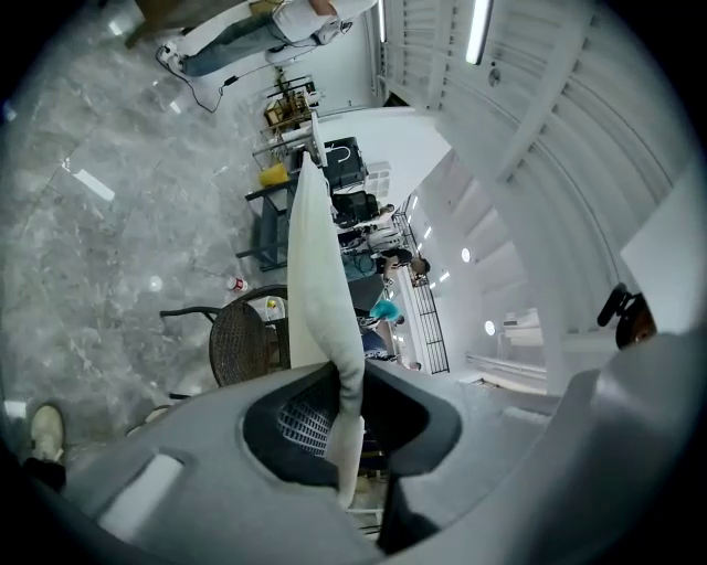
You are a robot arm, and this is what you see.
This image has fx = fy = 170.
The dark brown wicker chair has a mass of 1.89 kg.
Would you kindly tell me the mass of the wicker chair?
The wicker chair has a mass of 1.89 kg.
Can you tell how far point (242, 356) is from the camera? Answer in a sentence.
The estimated depth of point (242, 356) from the camera is 0.58 m.
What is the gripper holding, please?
A long piece of off-white fabric
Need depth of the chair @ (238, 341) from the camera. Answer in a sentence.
Along the camera's viewing axis, the chair @ (238, 341) is 0.58 m out.
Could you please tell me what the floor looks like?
Grey, shiny and marbled
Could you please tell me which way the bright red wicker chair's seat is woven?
The wicker chair is dark brown, not red
